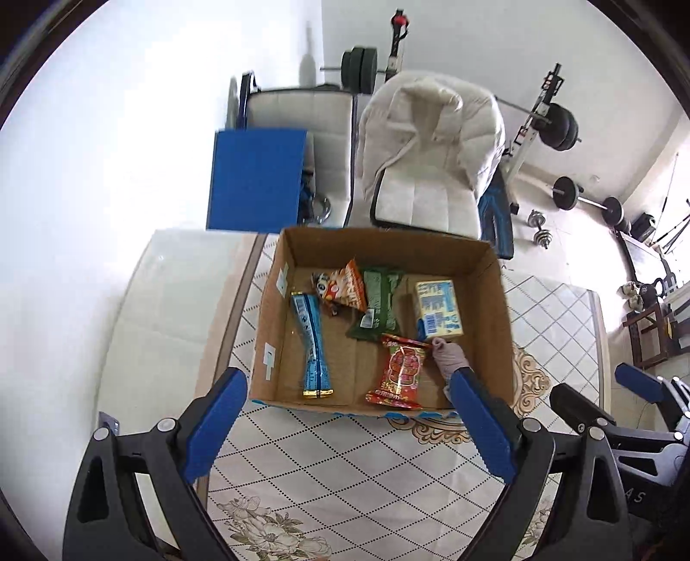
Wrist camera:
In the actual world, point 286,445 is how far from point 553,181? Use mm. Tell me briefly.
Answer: As the crow flies, point 286,445 to point 553,181 is 2642 millimeters.
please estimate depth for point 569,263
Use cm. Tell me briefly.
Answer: Point 569,263 lies at roughly 133.6 centimeters from the camera.
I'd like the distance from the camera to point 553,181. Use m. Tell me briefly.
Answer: Point 553,181 has a depth from the camera of 1.659 meters.
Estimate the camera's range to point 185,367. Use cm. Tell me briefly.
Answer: In camera coordinates, point 185,367 has a depth of 39.2 centimeters.
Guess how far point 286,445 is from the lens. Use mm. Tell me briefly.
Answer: Point 286,445 is at a depth of 347 millimeters.
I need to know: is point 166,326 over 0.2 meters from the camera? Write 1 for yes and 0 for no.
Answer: 1
